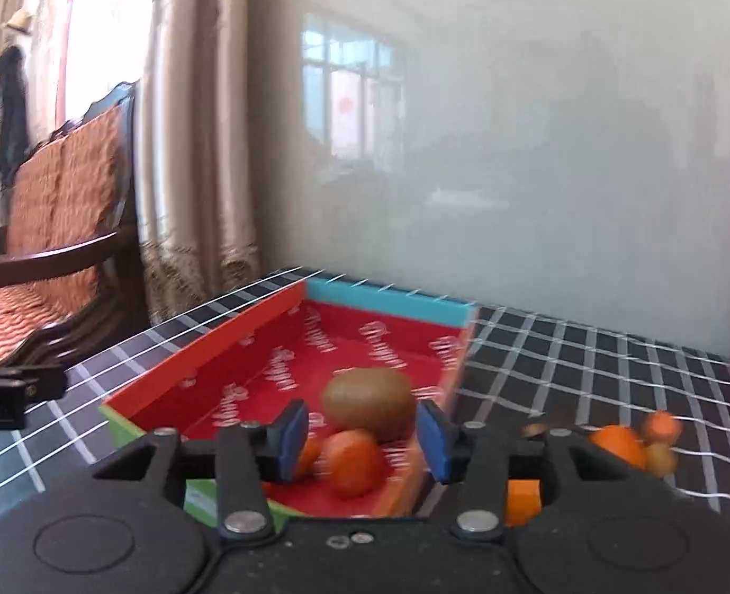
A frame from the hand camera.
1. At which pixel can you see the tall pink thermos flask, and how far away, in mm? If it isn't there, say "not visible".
not visible
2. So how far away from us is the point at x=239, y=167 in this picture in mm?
About 603 millimeters
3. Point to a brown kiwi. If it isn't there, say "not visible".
x=369, y=402
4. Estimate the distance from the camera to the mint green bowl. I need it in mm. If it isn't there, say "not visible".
not visible
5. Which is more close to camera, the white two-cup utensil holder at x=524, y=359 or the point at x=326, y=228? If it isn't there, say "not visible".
not visible
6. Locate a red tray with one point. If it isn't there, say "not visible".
x=203, y=374
